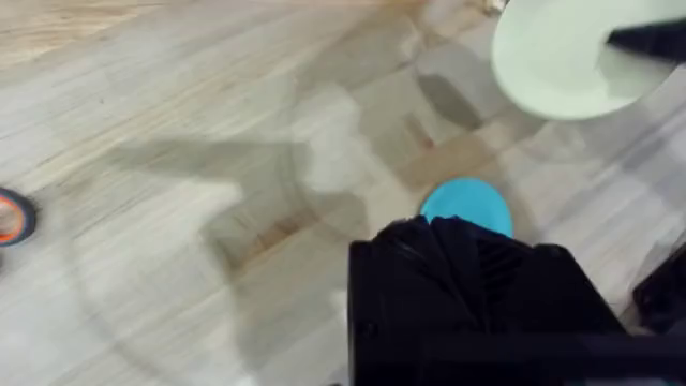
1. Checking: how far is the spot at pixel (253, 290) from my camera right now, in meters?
0.356
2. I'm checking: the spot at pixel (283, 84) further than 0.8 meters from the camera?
no
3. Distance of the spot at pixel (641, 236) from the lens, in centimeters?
49.6
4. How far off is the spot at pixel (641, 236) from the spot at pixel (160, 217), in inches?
22.1
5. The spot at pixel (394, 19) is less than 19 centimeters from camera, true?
no
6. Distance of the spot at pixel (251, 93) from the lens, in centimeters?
35.4
